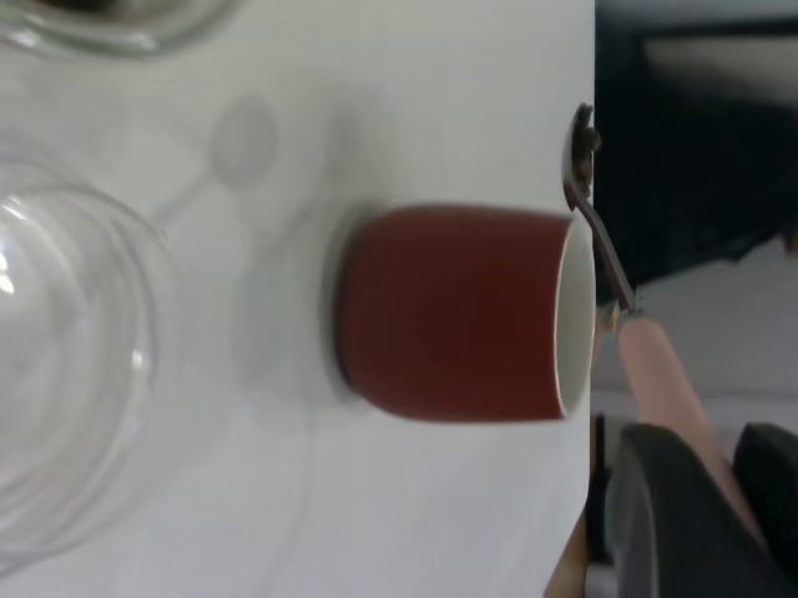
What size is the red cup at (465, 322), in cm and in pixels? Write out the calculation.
Physical span ≈ 8.0 cm
Edges: (465, 207), (465, 420)
Apparent span = 420 − 207 = 213 px
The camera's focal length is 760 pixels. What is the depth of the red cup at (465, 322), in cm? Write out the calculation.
Depth = focal length × physical span / apparent span = 760 × 8.0 / 213 = 28.5 cm
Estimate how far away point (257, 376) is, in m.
0.255
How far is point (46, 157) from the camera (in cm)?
17.7
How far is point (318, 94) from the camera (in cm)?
28.5
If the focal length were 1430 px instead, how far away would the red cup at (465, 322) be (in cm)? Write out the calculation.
Depth = focal length × physical span / apparent span = 1430 × 8.0 / 213 = 53.7 cm
